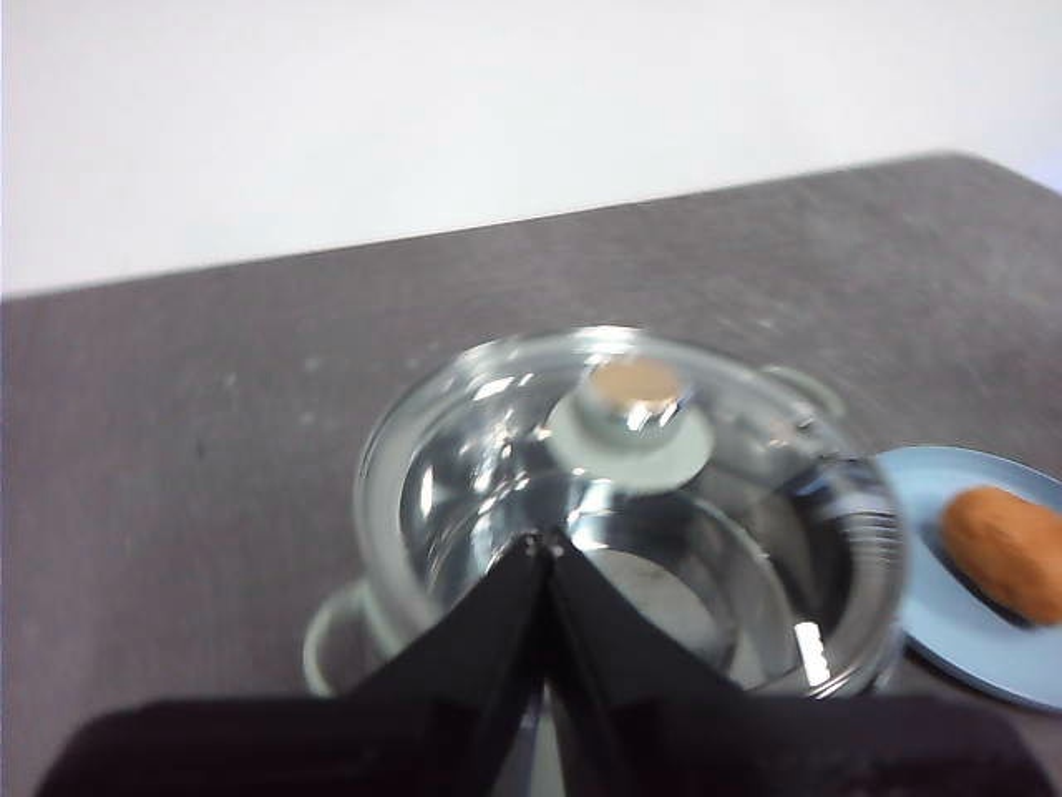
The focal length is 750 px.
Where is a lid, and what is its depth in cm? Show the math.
Position in the image: (802, 593)
Endpoints: (362, 462), (899, 538)
Apparent span = sqrt((899 - 362)^2 + (538 - 462)^2) = 542 px
True span: about 24.4 cm
Distance = focal length * true span / apparent span = 750 * 24.4 / 542 = 33.8 cm
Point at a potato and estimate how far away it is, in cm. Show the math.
Position in the image: (1001, 538)
Endpoints: (1002, 490), (1002, 605)
Apparent span = 605 - 490 = 115 px
True span: about 6.9 cm
Distance = focal length * true span / apparent span = 750 * 6.9 / 115 = 45.0 cm
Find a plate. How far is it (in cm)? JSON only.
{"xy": [1008, 656], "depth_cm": 43.3}
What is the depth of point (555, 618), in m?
0.11
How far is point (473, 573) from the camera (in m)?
0.36
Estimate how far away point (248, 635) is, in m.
0.43
